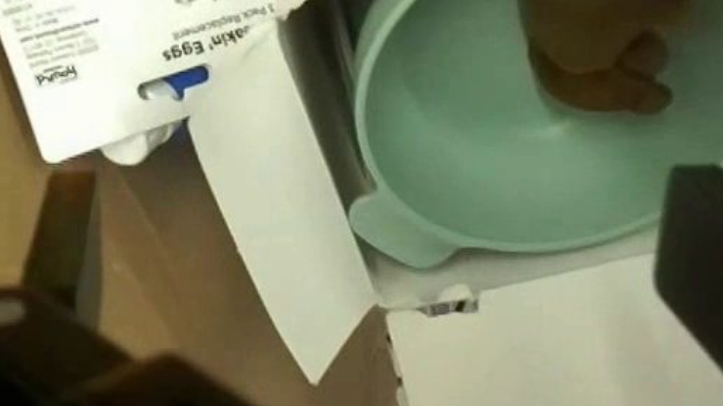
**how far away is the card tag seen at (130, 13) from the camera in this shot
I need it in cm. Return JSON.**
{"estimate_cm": 33}

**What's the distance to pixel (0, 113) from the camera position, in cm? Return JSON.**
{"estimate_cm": 30}

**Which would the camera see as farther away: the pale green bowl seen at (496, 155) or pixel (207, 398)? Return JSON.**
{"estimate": "pale green bowl seen at (496, 155)"}

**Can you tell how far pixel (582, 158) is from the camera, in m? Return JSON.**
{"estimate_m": 0.36}

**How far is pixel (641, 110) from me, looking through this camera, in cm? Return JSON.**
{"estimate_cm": 34}

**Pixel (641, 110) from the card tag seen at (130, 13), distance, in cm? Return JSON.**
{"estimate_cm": 16}

